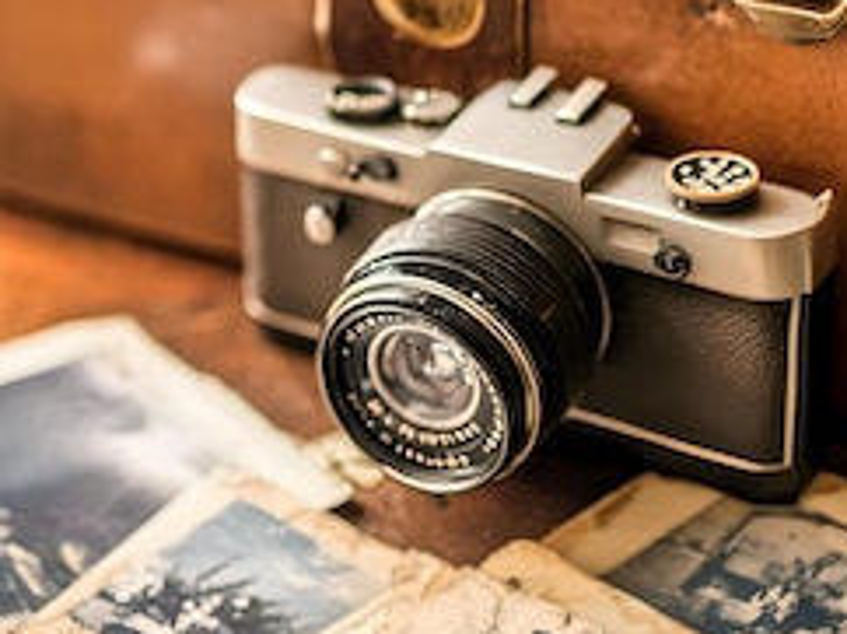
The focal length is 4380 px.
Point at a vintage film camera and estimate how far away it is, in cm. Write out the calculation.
Pixel: (530, 278)
Edge pixels: (243, 187), (810, 362)
Span in pixels = √((810 − 243)² + (362 − 187)²) = 593 px
True span ≈ 13.4 cm
Depth = focal length × true span / span in pixels = 4380 × 13.4 / 593 = 99.0 cm
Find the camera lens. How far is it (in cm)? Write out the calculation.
Pixel: (463, 338)
Edge pixels: (372, 457), (554, 222)
Span in pixels = √((554 − 372)² + (457 − 222)²) = 297 px
True span ≈ 6.6 cm
Depth = focal length × true span / span in pixels = 4380 × 6.6 / 297 = 97.3 cm
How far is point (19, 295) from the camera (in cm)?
109.5
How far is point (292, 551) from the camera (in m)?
1.001
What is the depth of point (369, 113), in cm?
101.5
